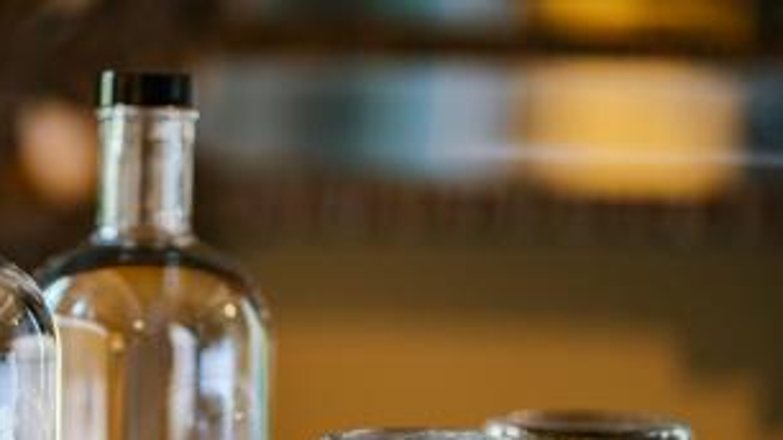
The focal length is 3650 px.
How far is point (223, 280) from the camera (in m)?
1.303
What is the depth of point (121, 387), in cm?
128.8
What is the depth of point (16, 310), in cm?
119.2
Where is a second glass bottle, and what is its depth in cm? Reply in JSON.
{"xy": [159, 425], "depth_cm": 128.7}
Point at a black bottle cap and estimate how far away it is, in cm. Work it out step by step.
Location: (144, 90)
Edges: (101, 88), (190, 90)
Size in pixels = √((190 - 101)² + (90 - 88)²) = 89 px
Physical size ≈ 3.1 cm
Depth = focal length × physical size / size in pixels = 3650 × 3.1 / 89 = 127.1 cm
